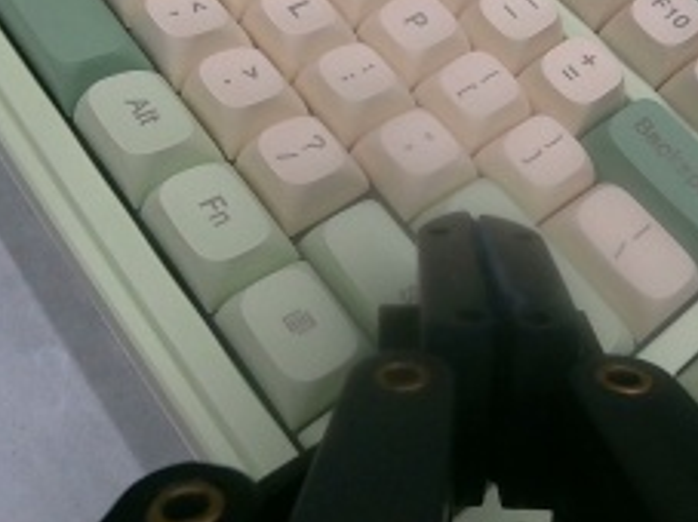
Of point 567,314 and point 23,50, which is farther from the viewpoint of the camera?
point 23,50

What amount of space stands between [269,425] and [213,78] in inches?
2.43

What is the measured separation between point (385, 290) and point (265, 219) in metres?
0.024

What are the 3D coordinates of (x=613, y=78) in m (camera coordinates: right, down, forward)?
(0.052, -0.036, 0.128)

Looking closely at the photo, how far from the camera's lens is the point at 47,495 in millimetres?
115

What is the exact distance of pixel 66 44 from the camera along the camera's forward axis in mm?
124

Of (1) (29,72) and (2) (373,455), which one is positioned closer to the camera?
(2) (373,455)

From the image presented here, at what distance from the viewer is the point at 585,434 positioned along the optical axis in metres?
0.065

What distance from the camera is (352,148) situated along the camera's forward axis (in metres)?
0.124

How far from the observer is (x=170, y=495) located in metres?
0.062

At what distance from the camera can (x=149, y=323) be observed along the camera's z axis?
4.32 inches

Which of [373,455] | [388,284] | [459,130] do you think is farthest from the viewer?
[459,130]

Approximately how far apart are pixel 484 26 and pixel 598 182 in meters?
0.040

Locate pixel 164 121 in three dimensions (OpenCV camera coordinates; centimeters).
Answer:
(-3.1, -2.4, 11.8)

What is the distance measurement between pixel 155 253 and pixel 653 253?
0.284 feet

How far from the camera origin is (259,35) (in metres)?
0.132

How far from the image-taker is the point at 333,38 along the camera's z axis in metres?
0.130

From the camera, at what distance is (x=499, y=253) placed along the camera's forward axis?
3.46 inches

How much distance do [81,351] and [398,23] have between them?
8.7cm

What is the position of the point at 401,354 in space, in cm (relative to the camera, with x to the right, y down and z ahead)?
(0.6, 1.1, 7.5)

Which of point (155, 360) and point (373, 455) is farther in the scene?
point (155, 360)

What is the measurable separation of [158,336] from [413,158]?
0.052 meters

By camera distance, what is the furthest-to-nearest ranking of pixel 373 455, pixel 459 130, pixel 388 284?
1. pixel 459 130
2. pixel 388 284
3. pixel 373 455
